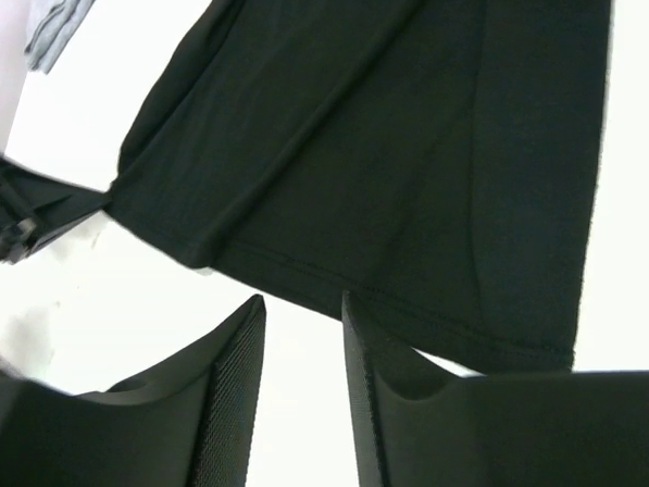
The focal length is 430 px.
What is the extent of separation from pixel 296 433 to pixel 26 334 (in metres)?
0.370

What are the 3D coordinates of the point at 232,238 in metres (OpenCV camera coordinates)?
(-0.069, -0.004, 0.318)

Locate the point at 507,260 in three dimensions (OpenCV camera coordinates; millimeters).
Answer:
(92, 8, 216)

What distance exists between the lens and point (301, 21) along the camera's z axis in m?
0.319

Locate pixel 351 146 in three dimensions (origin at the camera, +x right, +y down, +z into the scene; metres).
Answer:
(0.018, -0.063, 0.277)

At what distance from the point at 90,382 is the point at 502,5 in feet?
1.423

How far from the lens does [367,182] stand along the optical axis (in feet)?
0.876

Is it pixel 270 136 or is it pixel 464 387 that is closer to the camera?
pixel 464 387

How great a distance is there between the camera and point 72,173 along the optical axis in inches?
18.48

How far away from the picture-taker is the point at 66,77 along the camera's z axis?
1.702 feet

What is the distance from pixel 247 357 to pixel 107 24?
52.3 centimetres

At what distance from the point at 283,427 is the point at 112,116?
1.194 ft

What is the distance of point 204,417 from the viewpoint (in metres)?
0.075

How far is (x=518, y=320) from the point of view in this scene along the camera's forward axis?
20.9 centimetres

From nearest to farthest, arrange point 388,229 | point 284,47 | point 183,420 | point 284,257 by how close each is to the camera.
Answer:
point 183,420, point 388,229, point 284,257, point 284,47

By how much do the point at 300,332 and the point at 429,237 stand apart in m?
0.102

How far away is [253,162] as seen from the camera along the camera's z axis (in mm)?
317

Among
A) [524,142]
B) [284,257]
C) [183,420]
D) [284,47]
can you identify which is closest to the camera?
[183,420]

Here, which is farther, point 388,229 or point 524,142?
point 388,229

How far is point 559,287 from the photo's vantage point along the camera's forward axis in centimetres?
20.3

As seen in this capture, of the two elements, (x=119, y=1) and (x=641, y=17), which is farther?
(x=119, y=1)

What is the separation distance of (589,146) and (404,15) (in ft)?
0.460

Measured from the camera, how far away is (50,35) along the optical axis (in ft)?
1.738
